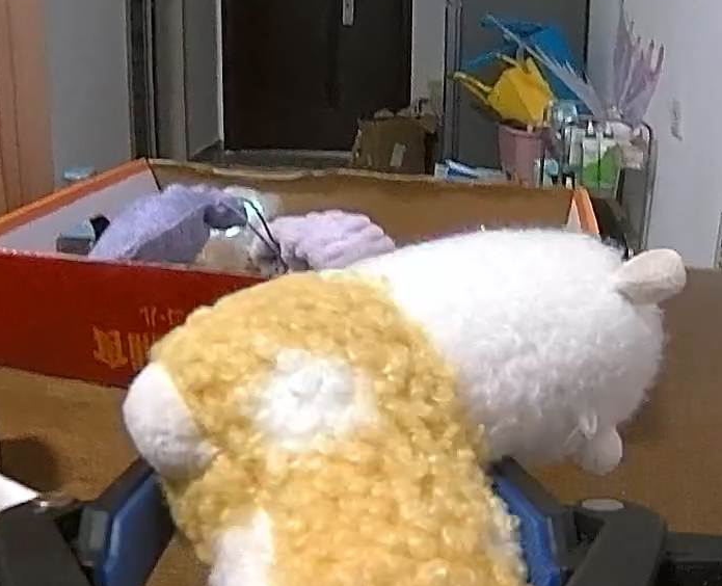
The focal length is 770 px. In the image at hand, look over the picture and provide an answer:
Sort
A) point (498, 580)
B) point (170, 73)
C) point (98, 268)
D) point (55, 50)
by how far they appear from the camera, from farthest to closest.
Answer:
point (170, 73), point (55, 50), point (98, 268), point (498, 580)

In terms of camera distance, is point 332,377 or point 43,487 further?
point 43,487

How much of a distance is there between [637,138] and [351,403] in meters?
1.951

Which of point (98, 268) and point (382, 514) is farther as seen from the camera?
point (98, 268)

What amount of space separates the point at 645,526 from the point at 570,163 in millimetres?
1932

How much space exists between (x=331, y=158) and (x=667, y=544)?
4.643m

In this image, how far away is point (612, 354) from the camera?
0.460 feet

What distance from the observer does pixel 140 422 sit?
0.382ft

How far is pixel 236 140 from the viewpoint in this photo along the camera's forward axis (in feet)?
15.980

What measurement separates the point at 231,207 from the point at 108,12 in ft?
9.925

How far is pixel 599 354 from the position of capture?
13.9cm

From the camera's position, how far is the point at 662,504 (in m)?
0.292

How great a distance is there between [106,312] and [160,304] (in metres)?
0.032

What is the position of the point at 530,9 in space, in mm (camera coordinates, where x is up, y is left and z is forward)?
(1085, -658, 2795)

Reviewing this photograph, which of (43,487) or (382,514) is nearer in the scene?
(382,514)

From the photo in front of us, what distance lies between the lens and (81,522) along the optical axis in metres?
0.096

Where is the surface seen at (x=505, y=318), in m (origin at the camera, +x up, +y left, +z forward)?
(-0.004, -0.025, 0.134)

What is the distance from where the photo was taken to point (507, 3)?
279.2 cm

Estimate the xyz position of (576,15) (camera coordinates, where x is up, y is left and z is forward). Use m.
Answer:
(1.071, -0.840, 2.785)

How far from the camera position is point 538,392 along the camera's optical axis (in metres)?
0.132

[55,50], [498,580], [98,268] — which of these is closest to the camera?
[498,580]

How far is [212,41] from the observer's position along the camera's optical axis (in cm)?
445.6

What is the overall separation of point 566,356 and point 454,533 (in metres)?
0.049
